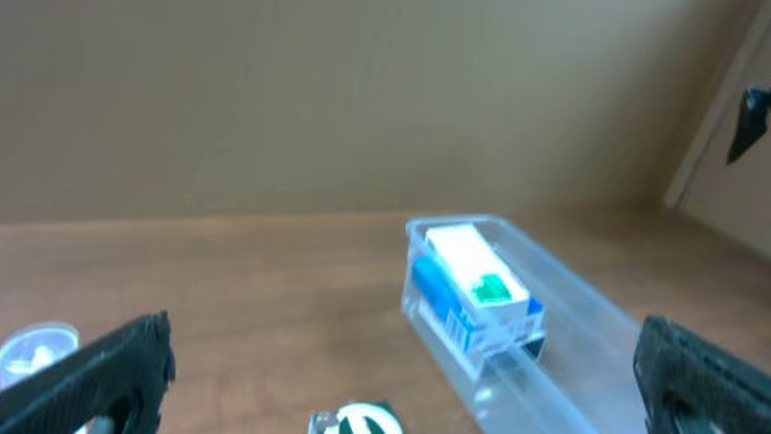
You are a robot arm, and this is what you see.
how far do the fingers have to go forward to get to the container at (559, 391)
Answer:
about 14.7 centimeters
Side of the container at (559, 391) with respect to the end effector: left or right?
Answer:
right
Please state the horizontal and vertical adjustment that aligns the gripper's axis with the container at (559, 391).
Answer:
10.0 centimeters to the right, 19.8 centimeters down
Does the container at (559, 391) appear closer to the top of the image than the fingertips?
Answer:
no
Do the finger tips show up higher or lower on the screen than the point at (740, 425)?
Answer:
higher
